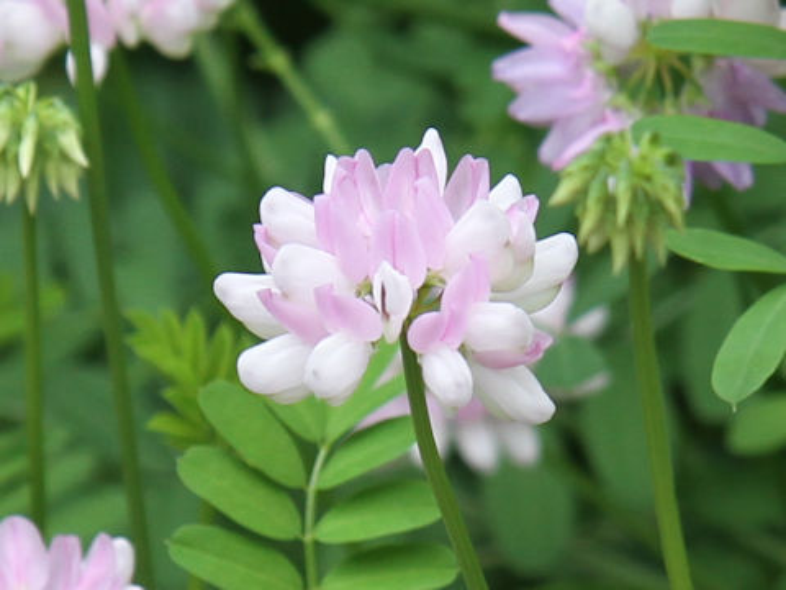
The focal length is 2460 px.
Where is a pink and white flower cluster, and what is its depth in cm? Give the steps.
Pixel: (402, 281)
Endpoints: (215, 287), (569, 274)
Size in pixels = √((569 − 215)² + (287 − 274)²) = 354 px
Real size ≈ 3.0 cm
Distance = focal length × real size / size in pixels = 2460 × 3.0 / 354 = 20.8 cm
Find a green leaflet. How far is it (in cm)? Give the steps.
Pixel: (379, 512)
Endpoints: (315, 531), (433, 497)
Size in pixels = √((433 − 315)² + (531 − 497)²) = 123 px
Real size ≈ 1.2 cm
Distance = focal length × real size / size in pixels = 2460 × 1.2 / 123 = 24.0 cm
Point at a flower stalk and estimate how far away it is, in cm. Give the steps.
Pixel: (35, 371)
Endpoints: (25, 204), (41, 531)
Size in pixels = √((41 − 25)² + (531 − 204)²) = 327 px
Real size ≈ 3.4 cm
Distance = focal length × real size / size in pixels = 2460 × 3.4 / 327 = 25.6 cm
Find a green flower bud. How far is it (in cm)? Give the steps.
Pixel: (624, 195)
Endpoints: (614, 269), (642, 136)
Size in pixels = √((642 − 614)² + (269 − 136)²) = 136 px
Real size ≈ 1.2 cm
Distance = focal length × real size / size in pixels = 2460 × 1.2 / 136 = 21.7 cm
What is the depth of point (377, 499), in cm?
23.8
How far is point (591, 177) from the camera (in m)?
0.227
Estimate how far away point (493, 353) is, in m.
0.208
